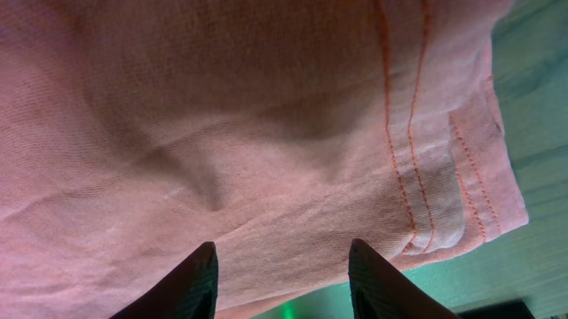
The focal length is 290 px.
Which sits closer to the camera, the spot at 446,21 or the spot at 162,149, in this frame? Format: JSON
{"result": "spot at 446,21"}
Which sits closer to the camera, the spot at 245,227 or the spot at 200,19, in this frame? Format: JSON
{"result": "spot at 200,19"}
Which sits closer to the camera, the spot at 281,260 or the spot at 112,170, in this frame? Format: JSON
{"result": "spot at 112,170"}
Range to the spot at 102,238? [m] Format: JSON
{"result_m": 0.124}
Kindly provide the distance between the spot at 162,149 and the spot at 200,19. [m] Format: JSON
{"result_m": 0.043}
